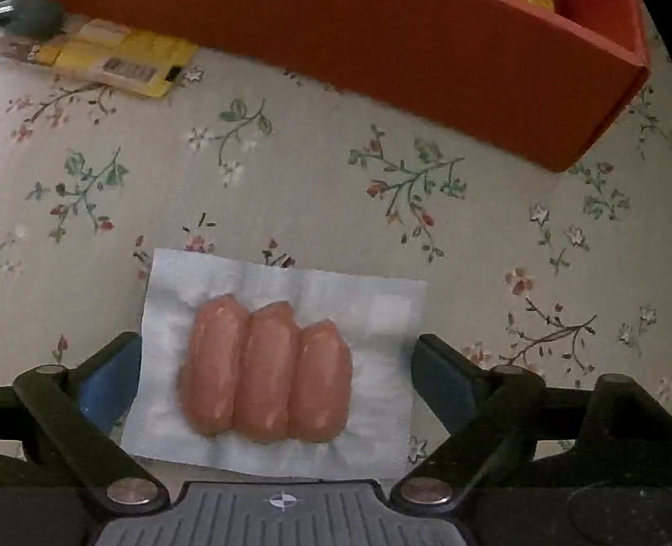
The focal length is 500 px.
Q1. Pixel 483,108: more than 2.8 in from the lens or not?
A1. Yes.

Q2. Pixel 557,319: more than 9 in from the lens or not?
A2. No.

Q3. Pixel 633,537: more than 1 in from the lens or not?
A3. Yes.

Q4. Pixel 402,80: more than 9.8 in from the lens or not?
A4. No.

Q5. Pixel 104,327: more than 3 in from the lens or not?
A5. Yes.

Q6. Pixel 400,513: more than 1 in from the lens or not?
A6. Yes.

